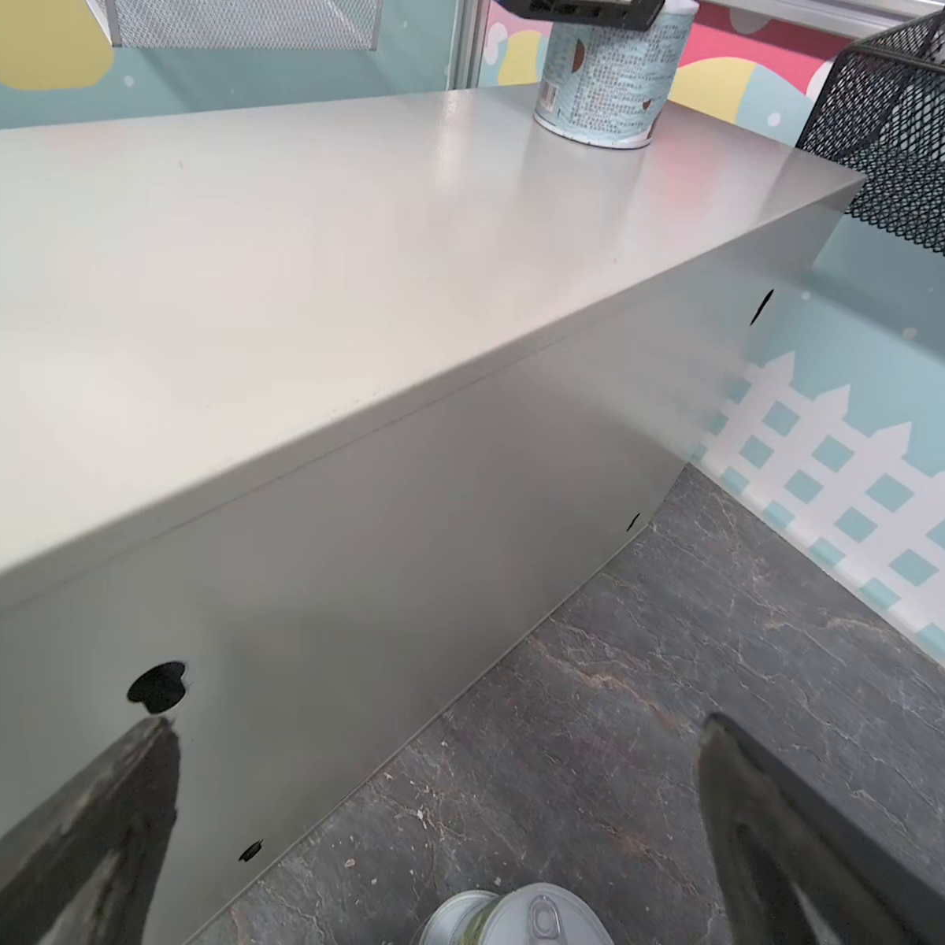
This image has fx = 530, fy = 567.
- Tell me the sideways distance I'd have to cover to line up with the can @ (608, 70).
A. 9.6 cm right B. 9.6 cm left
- A
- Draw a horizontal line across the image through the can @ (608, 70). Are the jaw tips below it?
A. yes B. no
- A
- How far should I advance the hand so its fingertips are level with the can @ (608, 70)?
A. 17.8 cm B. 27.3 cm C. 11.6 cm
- B
